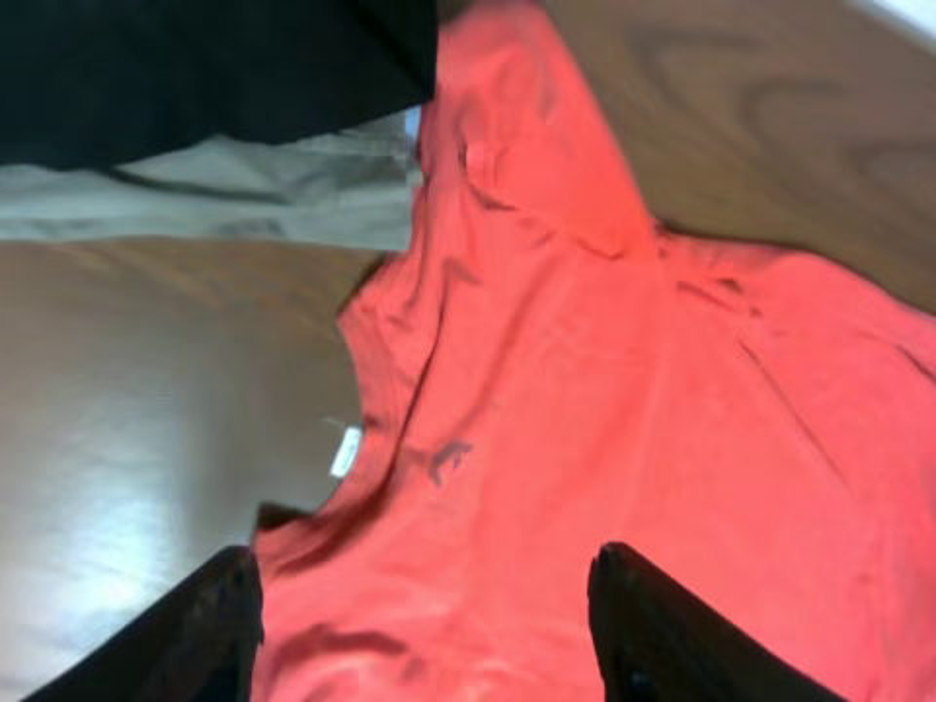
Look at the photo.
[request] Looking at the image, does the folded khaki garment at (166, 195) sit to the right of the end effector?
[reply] no
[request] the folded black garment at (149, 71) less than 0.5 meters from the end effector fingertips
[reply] yes
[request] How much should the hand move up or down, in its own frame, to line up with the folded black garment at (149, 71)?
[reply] 0.062 meters up
